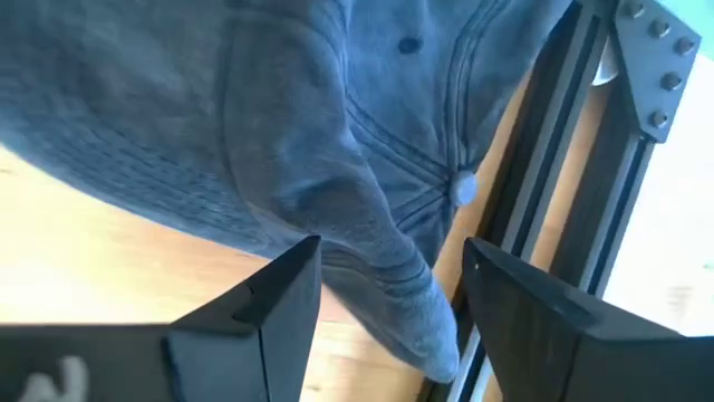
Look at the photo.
- farther of the crown button located at (x=459, y=191) and the point at (x=173, y=210): The crown button located at (x=459, y=191).
- the cap located at (x=385, y=261) z distance from camera: 118 mm.
- the point at (x=173, y=210) → the crown button located at (x=459, y=191) length: 115 mm.
